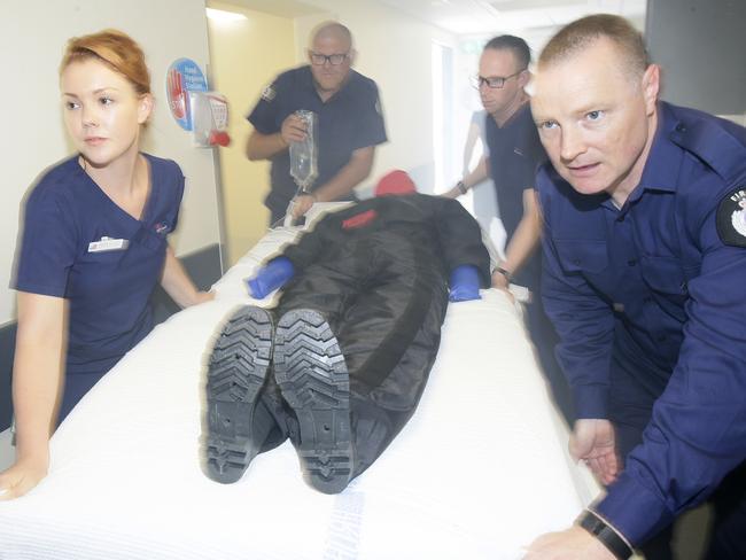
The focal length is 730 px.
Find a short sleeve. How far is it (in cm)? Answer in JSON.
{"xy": [46, 246], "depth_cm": 132.2}
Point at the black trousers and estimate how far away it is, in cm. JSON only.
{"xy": [372, 336], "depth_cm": 137.1}
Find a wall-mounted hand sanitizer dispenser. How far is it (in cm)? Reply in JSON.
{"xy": [209, 118], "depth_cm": 251.7}
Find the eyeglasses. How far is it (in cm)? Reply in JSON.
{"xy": [492, 80], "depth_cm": 203.4}
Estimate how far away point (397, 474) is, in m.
1.148
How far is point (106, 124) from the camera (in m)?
1.406
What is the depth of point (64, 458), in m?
1.208
